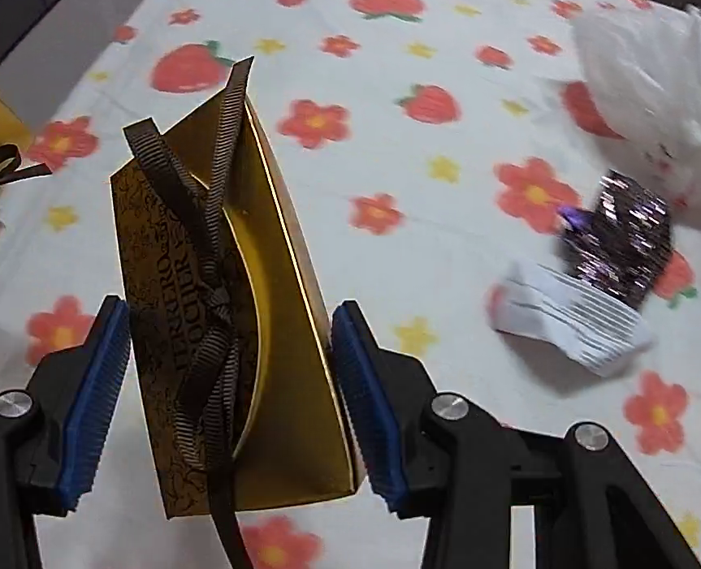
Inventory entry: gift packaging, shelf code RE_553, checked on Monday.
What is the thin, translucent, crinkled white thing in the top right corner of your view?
It looks like a plastic bag.
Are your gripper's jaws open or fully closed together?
Open, around a gold box
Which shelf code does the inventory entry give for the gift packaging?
The shelf code given is RE_553.
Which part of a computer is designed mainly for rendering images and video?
The graphics processor (GPU)
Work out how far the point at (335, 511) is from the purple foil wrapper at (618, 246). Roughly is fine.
About 22 cm.
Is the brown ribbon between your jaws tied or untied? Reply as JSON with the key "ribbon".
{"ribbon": "tied"}
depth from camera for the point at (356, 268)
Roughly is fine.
About 31 cm.
